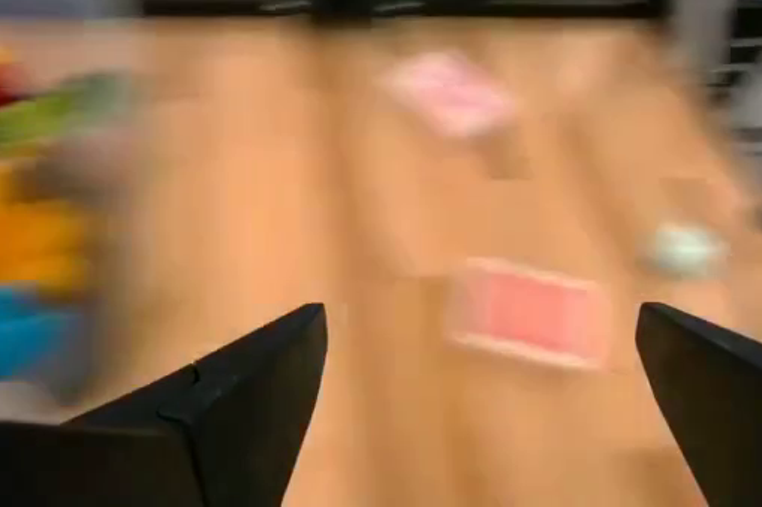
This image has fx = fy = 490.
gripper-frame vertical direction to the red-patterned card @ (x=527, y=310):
down
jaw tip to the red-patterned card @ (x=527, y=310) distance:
242 millimetres
